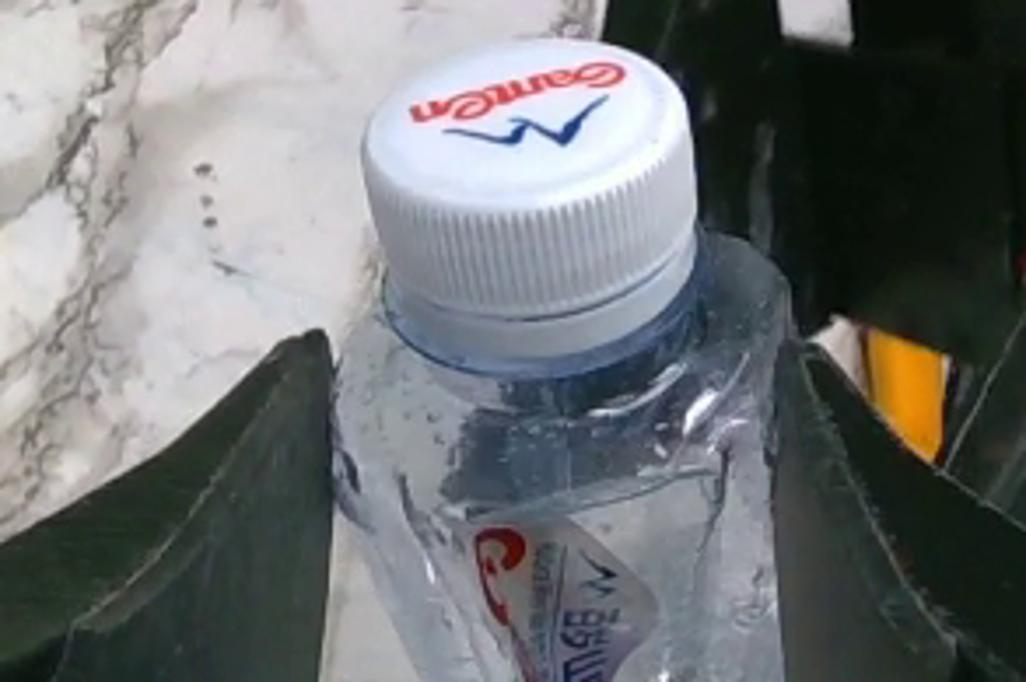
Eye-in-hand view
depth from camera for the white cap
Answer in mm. 122
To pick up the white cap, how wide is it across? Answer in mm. 30
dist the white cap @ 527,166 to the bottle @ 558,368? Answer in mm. 20
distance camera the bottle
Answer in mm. 129
